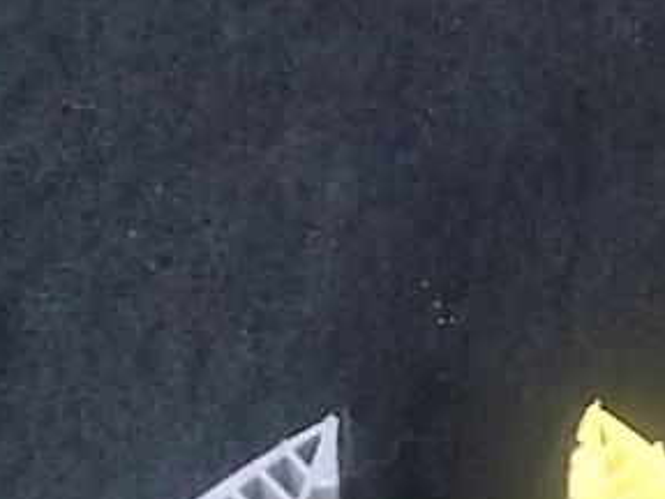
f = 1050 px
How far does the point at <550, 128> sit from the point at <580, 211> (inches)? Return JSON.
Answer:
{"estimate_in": 0.5}
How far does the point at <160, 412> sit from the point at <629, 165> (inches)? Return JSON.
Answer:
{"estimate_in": 2.7}
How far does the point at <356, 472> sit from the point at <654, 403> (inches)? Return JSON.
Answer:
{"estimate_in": 1.6}
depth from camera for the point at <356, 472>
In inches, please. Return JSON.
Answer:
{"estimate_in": 5.3}
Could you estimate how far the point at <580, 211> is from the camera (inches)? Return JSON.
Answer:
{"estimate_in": 5.4}
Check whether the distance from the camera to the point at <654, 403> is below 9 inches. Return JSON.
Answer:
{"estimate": true}
